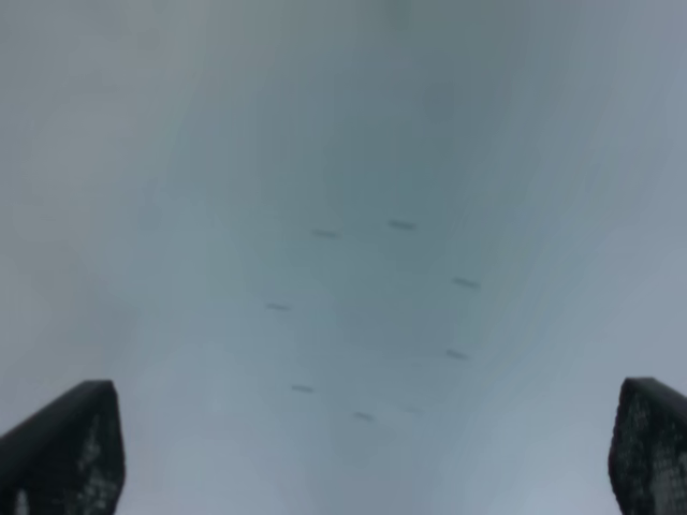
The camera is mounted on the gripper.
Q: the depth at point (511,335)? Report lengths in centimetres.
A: 26 centimetres
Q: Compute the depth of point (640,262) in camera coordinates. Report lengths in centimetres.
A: 26 centimetres
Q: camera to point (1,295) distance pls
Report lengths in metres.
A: 0.26 metres
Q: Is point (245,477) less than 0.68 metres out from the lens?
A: Yes
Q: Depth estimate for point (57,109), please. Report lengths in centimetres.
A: 25 centimetres
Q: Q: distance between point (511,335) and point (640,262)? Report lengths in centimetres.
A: 6 centimetres
